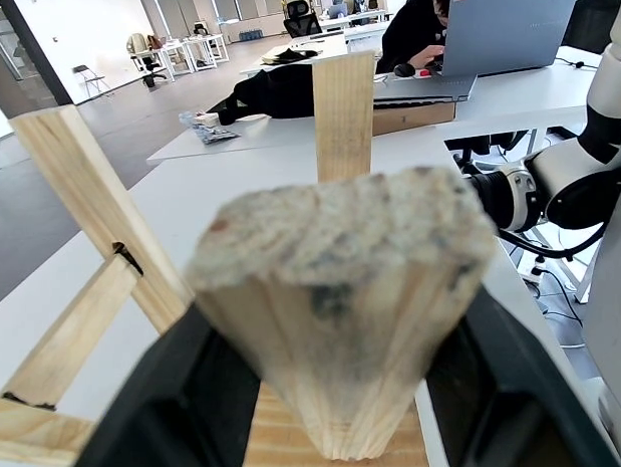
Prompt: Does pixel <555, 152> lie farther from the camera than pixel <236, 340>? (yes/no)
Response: Yes.

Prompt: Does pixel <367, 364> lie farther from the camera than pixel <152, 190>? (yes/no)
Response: No.

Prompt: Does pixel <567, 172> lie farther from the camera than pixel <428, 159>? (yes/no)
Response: No.

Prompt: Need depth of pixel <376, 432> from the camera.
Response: 96 mm.

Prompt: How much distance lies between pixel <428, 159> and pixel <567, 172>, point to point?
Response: 309 mm.

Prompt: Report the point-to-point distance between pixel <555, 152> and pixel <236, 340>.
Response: 367 mm.

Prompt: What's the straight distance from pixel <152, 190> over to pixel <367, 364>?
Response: 683 mm.

